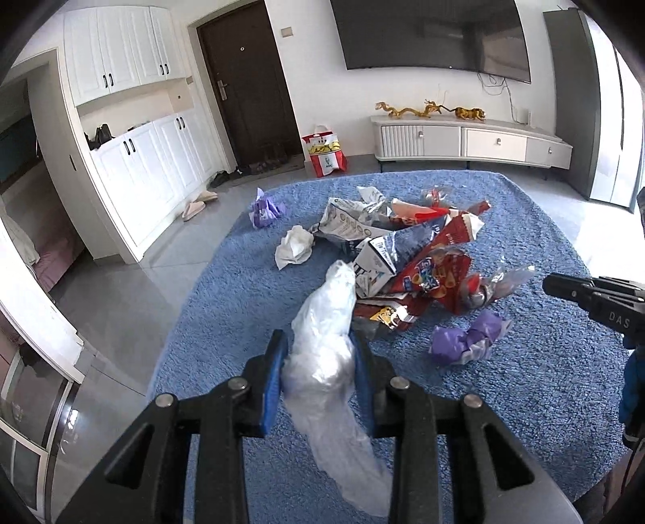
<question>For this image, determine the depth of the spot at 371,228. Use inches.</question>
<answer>12.1 in</answer>
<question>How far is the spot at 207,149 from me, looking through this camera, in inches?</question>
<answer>89.6 in</answer>
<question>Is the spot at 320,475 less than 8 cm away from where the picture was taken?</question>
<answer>no</answer>
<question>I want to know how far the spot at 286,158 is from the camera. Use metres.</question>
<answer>2.343 m</answer>
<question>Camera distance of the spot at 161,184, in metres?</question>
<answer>1.733 m</answer>
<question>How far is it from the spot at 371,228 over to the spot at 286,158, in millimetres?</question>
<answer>2352 mm</answer>
